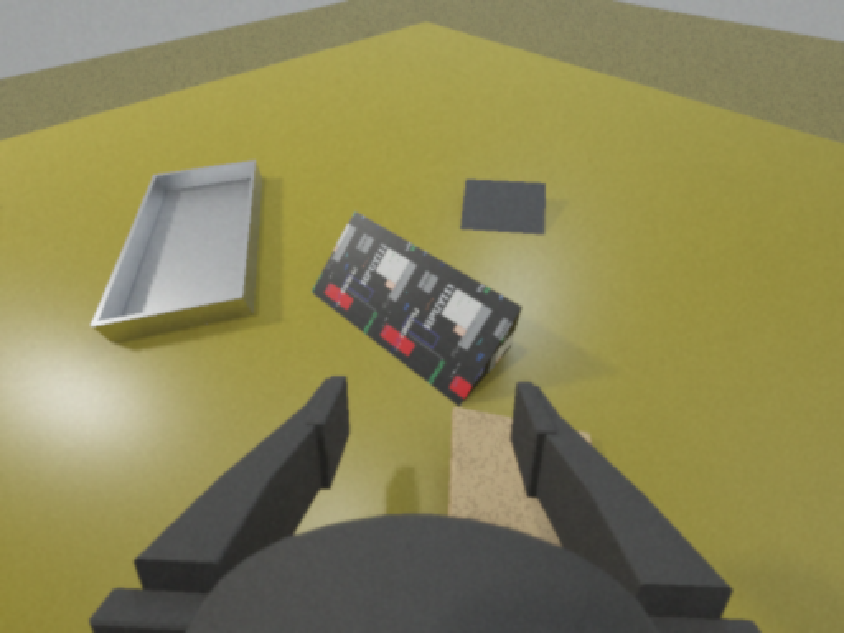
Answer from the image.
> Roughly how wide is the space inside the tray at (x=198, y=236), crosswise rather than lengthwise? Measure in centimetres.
8.6
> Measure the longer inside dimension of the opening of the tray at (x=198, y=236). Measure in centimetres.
17.5
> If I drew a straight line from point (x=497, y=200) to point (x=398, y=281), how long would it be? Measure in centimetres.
13.4
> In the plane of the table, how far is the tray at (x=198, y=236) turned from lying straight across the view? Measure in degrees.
77
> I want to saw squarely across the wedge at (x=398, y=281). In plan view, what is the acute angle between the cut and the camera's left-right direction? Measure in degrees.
46
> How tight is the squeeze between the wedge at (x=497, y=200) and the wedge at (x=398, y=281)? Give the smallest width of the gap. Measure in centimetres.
7.2
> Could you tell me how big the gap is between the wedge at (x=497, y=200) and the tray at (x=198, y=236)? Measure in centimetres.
16.4
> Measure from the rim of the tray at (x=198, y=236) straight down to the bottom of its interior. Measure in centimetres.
1.5
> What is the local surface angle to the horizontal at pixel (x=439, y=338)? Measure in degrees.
37
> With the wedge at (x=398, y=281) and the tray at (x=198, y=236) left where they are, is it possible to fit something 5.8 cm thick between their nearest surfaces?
no
